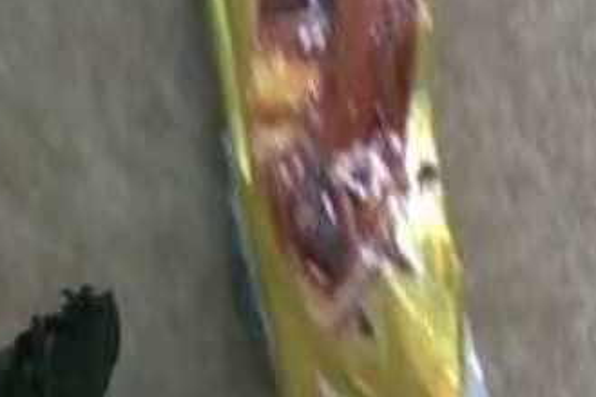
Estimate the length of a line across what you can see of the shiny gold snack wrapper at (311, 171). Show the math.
True size ≈ 5.0 cm
Opposite edges: (232, 182), (439, 154)
Apparent size = √((439 − 232)² + (182 − 154)²) = 209 px
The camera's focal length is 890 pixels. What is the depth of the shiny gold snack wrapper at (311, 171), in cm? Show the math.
Depth = focal length × true size / apparent size = 890 × 5.0 / 209 = 21.3 cm
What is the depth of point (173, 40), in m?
0.202
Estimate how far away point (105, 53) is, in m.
0.193
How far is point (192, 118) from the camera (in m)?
0.203
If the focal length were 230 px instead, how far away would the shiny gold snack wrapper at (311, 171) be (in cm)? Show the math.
Depth = focal length × true size / apparent size = 230 × 5.0 / 209 = 5.5 cm
